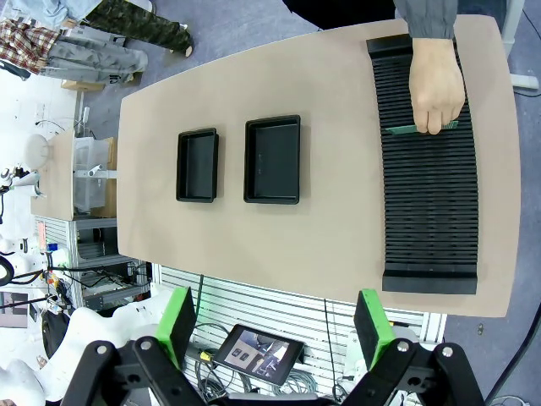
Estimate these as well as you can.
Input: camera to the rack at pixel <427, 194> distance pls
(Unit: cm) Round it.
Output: 49 centimeters
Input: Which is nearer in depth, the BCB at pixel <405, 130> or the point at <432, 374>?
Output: The point at <432, 374>
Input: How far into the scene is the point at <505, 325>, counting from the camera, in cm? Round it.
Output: 107 centimeters
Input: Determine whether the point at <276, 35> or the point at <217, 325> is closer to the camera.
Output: The point at <217, 325>
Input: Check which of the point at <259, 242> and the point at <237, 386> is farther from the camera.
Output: The point at <237, 386>
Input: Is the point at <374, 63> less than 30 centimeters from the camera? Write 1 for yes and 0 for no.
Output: 0
